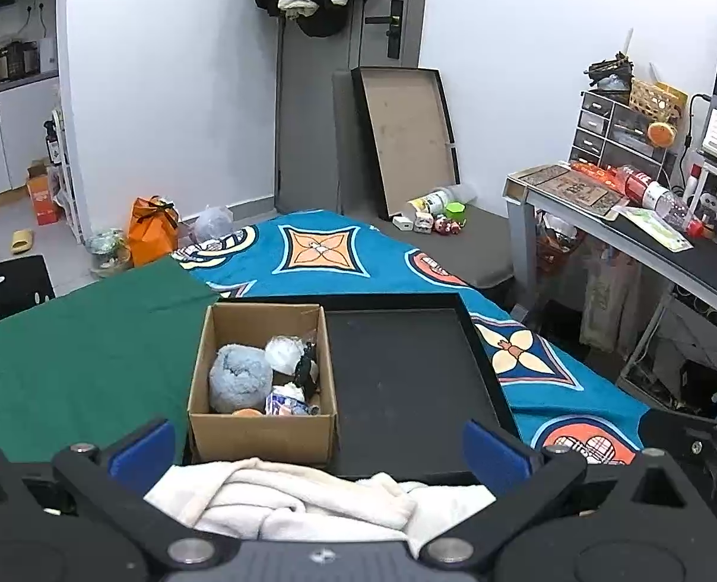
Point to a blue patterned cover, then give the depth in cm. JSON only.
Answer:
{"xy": [326, 247], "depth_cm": 91.5}

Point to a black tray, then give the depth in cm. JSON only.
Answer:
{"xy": [409, 384], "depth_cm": 60.9}

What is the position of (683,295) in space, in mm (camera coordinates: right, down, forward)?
(708, -1, 767)

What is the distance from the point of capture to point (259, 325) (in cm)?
57.8

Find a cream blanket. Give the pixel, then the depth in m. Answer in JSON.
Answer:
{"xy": [291, 499], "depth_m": 0.377}

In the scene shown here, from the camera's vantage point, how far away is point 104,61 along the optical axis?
4.103ft

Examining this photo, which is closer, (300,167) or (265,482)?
(265,482)

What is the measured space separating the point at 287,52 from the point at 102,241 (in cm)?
110.1

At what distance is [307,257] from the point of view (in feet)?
2.89

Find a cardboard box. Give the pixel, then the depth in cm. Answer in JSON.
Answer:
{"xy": [261, 437], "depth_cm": 42.5}

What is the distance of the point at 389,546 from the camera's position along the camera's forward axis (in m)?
0.06

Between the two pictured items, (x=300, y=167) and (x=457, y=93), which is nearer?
(x=457, y=93)

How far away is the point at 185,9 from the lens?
1.35 metres

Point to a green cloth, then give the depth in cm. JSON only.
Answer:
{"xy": [18, 360], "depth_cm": 55.7}

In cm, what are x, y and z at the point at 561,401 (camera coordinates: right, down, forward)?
(30.6, 16.0, 59.5)

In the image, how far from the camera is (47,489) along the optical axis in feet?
0.23

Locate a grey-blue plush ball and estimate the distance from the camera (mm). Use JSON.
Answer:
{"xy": [240, 378], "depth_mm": 496}

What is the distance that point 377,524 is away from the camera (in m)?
0.39

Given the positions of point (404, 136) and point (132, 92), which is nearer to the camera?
point (404, 136)

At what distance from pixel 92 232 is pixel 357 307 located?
4.381ft

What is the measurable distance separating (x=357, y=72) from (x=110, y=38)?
3.180 feet

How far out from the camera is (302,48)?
1623 millimetres

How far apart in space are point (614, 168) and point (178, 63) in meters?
1.53
